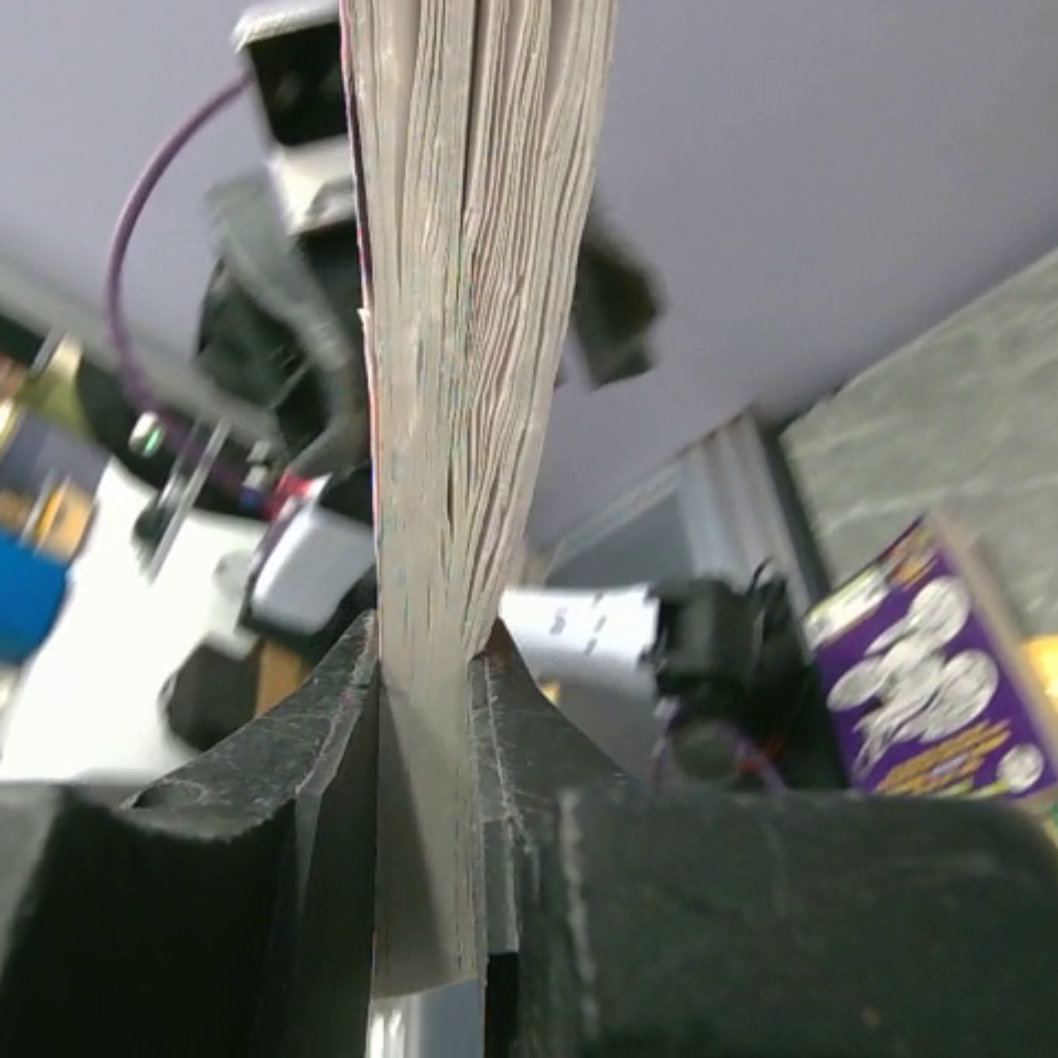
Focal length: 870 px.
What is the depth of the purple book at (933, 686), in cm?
57.0
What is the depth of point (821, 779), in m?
0.602
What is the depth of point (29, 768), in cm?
217.0
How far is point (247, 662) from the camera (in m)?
2.454
